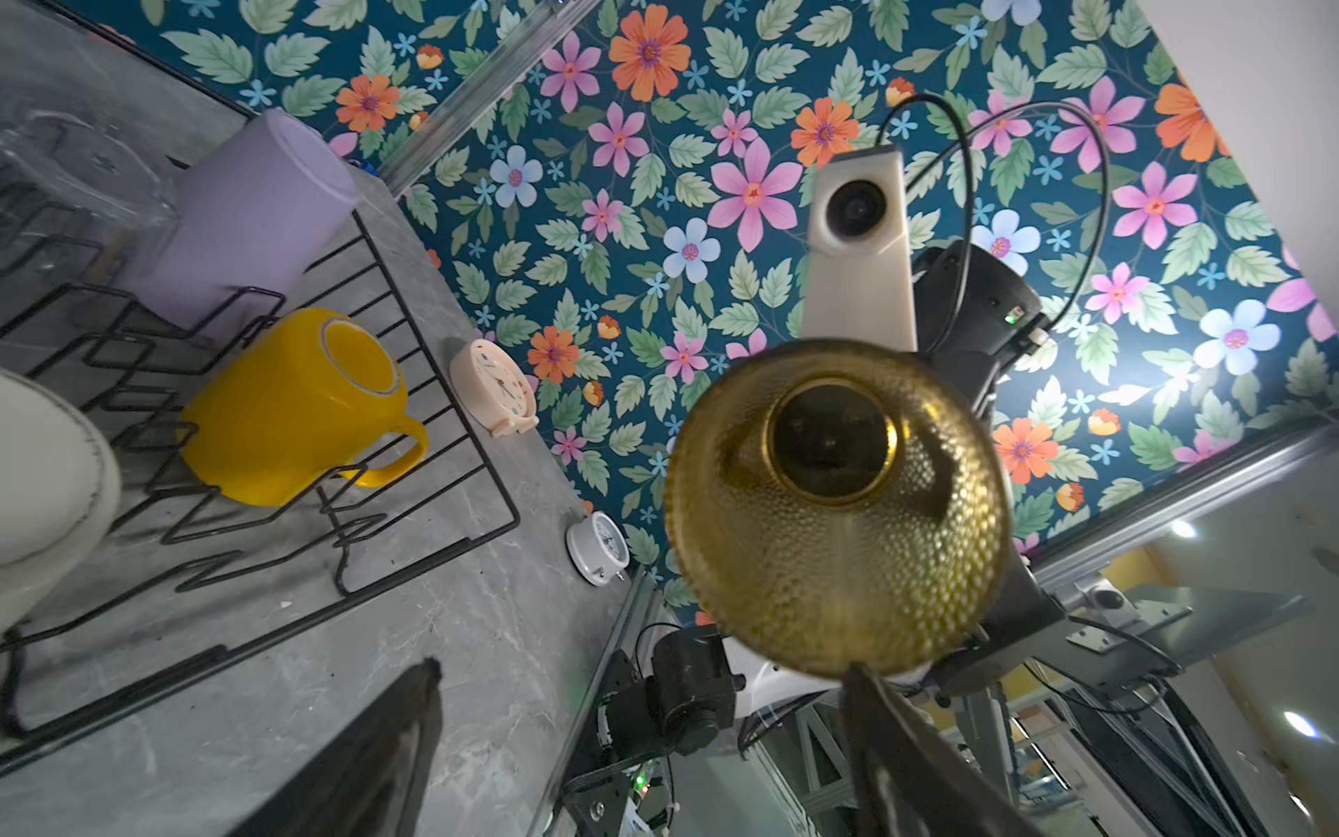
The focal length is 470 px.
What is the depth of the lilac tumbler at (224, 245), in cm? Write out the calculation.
Real size: about 14.3 cm
Endpoints: (165, 318), (316, 132)
Size in pixels = sqrt((316 - 165)^2 + (318 - 132)^2) = 240 px
Depth = focal length * real size / size in pixels = 470 * 14.3 / 240 = 28.0 cm
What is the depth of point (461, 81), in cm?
70.5
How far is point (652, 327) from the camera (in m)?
0.75
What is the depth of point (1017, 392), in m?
0.66
